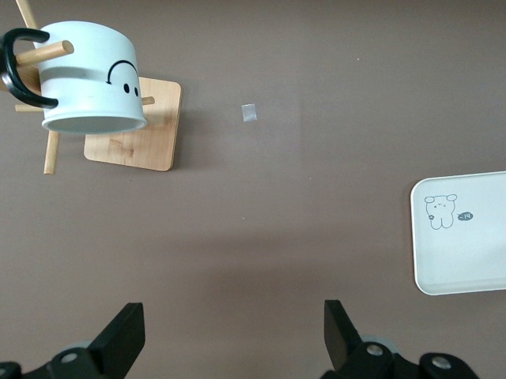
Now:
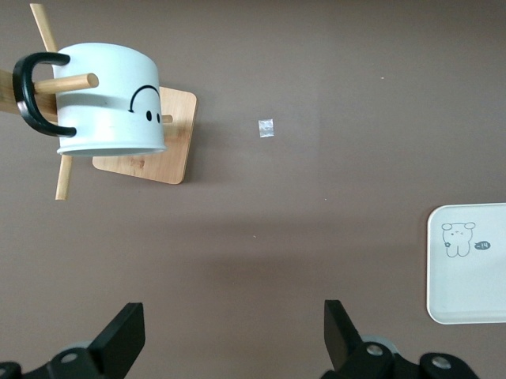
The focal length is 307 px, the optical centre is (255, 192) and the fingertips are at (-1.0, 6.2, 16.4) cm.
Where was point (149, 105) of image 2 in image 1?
[126, 79]
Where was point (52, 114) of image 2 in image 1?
[36, 89]
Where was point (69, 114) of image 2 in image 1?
[51, 87]
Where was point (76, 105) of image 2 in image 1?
[57, 78]
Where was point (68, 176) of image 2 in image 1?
[55, 152]
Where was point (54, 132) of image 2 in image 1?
[39, 102]
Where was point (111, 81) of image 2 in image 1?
[88, 55]
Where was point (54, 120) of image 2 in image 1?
[38, 92]
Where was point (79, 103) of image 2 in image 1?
[60, 75]
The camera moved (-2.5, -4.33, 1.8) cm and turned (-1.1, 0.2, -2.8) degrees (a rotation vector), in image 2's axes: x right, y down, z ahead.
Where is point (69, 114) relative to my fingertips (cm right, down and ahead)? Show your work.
Same point in image 1: (51, 87)
Lens distortion: small
With the camera's turn undone = (51, 87) rotated by (1.1, -0.2, 2.8) degrees = (54, 70)
Disparity in y = 70 - 114 = -44 px
Pixels from centre = 70 - 192 = -122 px
Depth = (focal length · move down - pixels from centre · move ahead) / disparity = (307 · (-4.33) - (-122) · 1.8) / (-44) = (-1329.31 - (-219.6)) / (-44) = -1109.71 / (-44) = 25.2 cm
Right of the camera ≈ -15.5 cm
Down from the camera ≈ -6.5 cm
Offset = (right, down, depth) - fingertips = (-15.5, -6.5, 25.2) - (-1.0, 6.2, 16.4) = (-14.5, -12.7, 8.8) cm
Is that point where the fingertips would close? no
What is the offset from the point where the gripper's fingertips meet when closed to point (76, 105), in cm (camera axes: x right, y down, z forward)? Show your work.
Same point in image 1: (57, 78)
Lens distortion: small
With the camera's turn undone = (57, 78) rotated by (1.1, -0.2, 2.8) degrees = (60, 61)
Disparity in y = 61 - 105 = -44 px
Pixels from centre = 61 - 192 = -131 px
Depth = (focal length · move down - pixels from centre · move ahead) / disparity = (307 · (-4.33) - (-131) · 1.8) / (-44) = (-1329.31 - (-235.8)) / (-44) = -1093.51 / (-44) = 24.9 cm
Right of the camera ≈ -14.7 cm
Down from the camera ≈ -7.2 cm
Offset = (right, down, depth) - fingertips = (-14.7, -7.2, 24.9) - (-1.0, 6.2, 16.4) = (-13.7, -13.4, 8.5) cm
Is that point where the fingertips would close? no
